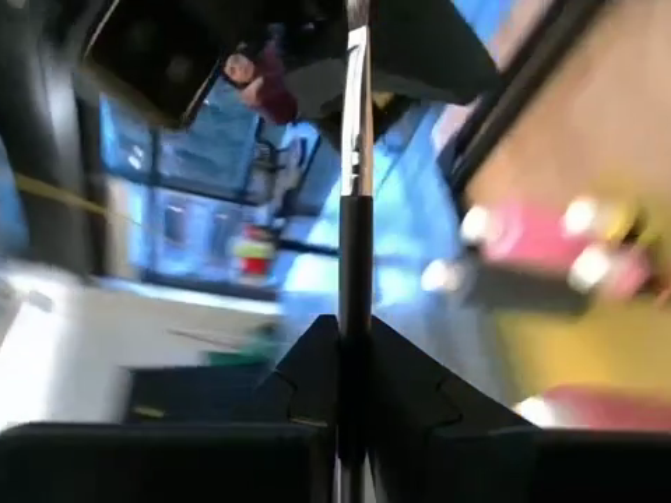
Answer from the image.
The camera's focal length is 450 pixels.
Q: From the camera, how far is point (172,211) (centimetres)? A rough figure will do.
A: 430 centimetres
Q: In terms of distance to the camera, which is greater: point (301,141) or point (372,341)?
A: Point (301,141)
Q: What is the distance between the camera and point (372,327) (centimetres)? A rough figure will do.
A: 10 centimetres
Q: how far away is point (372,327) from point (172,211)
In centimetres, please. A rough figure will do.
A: 451 centimetres
